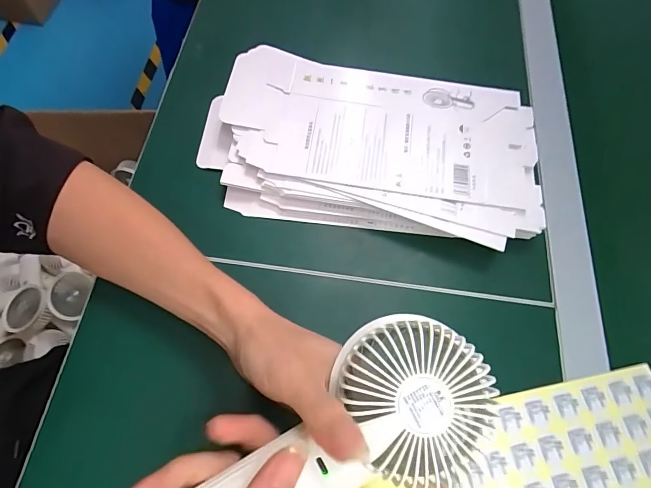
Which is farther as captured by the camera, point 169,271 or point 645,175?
point 645,175

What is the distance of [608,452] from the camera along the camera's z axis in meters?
0.296

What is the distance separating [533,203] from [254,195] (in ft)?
0.831

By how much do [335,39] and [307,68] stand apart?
1.981 ft

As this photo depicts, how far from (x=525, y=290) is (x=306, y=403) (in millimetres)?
243

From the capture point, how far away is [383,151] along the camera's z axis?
35.3 centimetres

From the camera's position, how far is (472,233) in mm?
331

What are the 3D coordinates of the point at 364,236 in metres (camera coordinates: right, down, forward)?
(0.036, -0.007, 0.359)

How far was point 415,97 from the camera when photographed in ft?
1.237

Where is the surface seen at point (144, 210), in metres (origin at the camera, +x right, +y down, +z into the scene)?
(-0.147, -0.027, 0.311)

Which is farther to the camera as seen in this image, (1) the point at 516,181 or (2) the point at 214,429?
(1) the point at 516,181

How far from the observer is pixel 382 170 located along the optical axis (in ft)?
1.141

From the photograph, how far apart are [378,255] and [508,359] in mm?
151

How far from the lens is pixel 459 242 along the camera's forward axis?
356mm

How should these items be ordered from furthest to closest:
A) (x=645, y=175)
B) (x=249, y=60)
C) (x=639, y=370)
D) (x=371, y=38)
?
1. (x=645, y=175)
2. (x=371, y=38)
3. (x=249, y=60)
4. (x=639, y=370)

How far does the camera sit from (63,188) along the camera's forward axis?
0.941 feet

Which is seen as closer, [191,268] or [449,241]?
[191,268]

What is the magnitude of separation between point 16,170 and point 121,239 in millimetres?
85

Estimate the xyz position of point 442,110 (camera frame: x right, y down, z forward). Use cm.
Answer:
(11.3, -12.9, 37.2)

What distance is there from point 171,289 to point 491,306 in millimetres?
267

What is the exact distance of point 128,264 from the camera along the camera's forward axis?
0.955 feet

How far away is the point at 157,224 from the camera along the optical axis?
306mm

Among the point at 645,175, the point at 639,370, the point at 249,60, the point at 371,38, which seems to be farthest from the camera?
the point at 645,175
